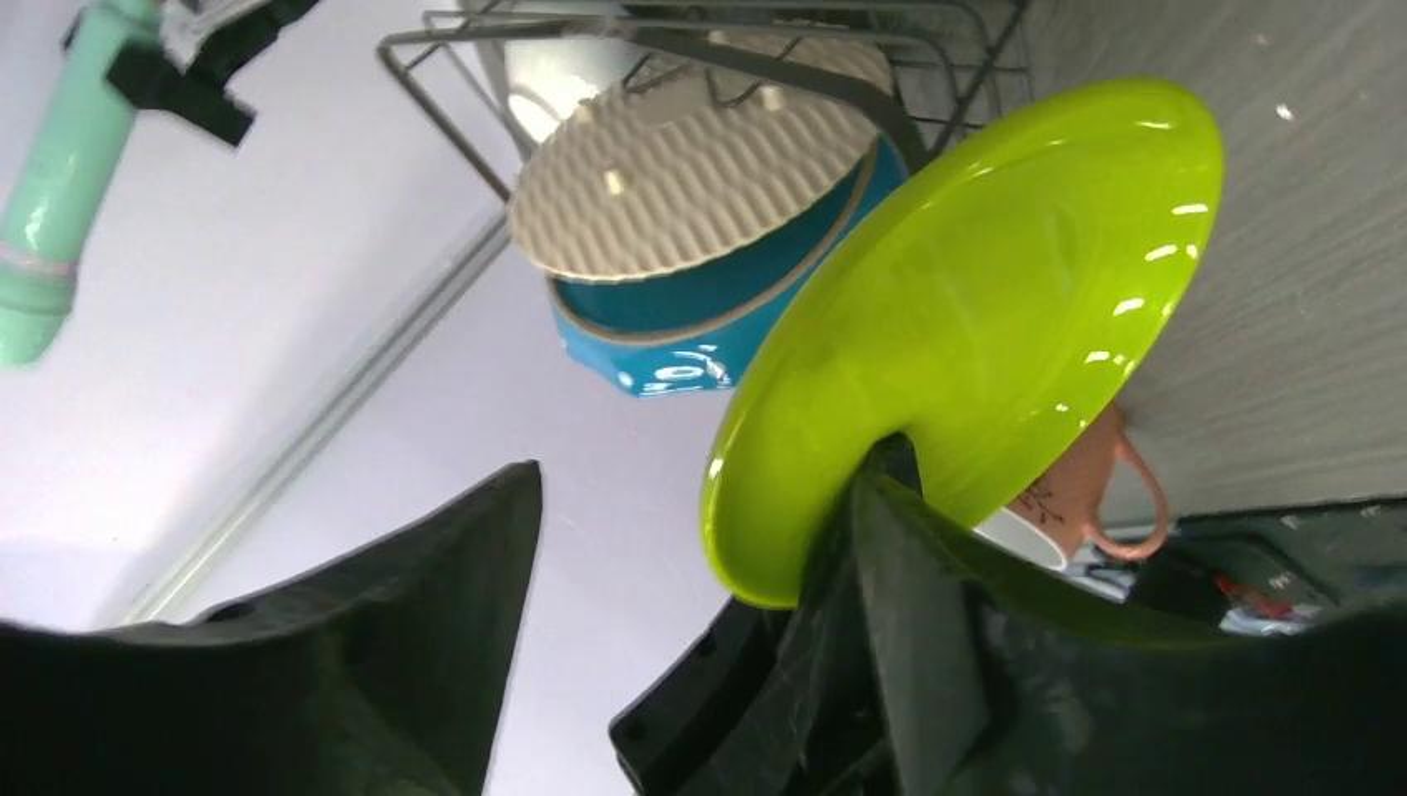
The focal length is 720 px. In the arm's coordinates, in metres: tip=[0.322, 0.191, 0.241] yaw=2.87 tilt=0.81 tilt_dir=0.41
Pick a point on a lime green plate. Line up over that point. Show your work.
Lime green plate: pixel (969, 327)
Spot straight below the gripper: (704, 467)
Gap right in the image ≈ 0.027 m
Gap up in the image ≈ -0.024 m (measured parallel to the ground, though from here the point appears above the landing spot)
Image right, in the arm's axes = (cos(yaw), sin(yaw)) = (cos(2.87), sin(2.87)) = (-0.963, 0.268)
Image up, in the arm's axes = (-sin(yaw), cos(yaw)) = (-0.268, -0.963)
Move = gap right * image right + gap up * image up = 0.027 * (-0.963, 0.268) + (-0.024) * (-0.268, -0.963) = (-0.020, 0.030) m
Target = tip + move = (0.322, 0.191) + (-0.020, 0.030) = (0.302, 0.221) m
Distance to move = sqrt((-0.020)^2 + 0.030^2) = 0.036 m
Already lined up (within 0.02 m)? 0.036 >= 0.02, so no
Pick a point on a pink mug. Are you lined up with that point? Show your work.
Pink mug: pixel (1042, 526)
Spot straight below the gripper: (704, 467)
Gap right in the image ≈ 0.154 m
Gap up in the image ≈ -0.276 m
Image right, in the arm's axes = (cos(yaw), sin(yaw)) = (cos(2.87), sin(2.87)) = (-0.963, 0.268)
Image up, in the arm's axes = (-sin(yaw), cos(yaw)) = (-0.268, -0.963)
Move = gap right * image right + gap up * image up = 0.154 * (-0.963, 0.268) + (-0.276) * (-0.268, -0.963) = (-0.074, 0.307) m
Target = tip + move = (0.322, 0.191) + (-0.074, 0.307) = (0.248, 0.498) m
Distance to move = sqrt((-0.074)^2 + 0.307^2) = 0.316 m
Lined up (within 0.02 m)? 0.316 >= 0.02, so no
